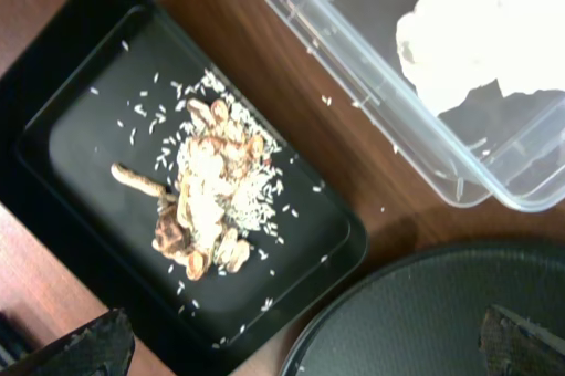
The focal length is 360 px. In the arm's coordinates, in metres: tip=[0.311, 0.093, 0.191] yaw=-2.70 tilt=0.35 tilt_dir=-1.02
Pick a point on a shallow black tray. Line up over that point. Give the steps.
Shallow black tray: pixel (41, 139)
Spot straight below the gripper: (318, 215)
Error right in the image: about -0.229 m
Error up in the image: about 0.061 m
Image right, in the arm's axes = (cos(yaw), sin(yaw)) = (cos(-2.70), sin(-2.70)) = (-0.904, -0.427)
Image up, in the arm's axes = (-sin(yaw), cos(yaw)) = (0.427, -0.904)
Move = error right * image right + error up * image up = -0.229 * (-0.904, -0.427) + 0.061 * (0.427, -0.904) = (0.233, 0.043) m
Target = tip + move = (0.311, 0.093) + (0.233, 0.043) = (0.544, 0.136) m
Distance to move = sqrt(0.233^2 + 0.043^2) = 0.237 m
Lined up already (within 0.02 m)? 0.237 >= 0.02, so no
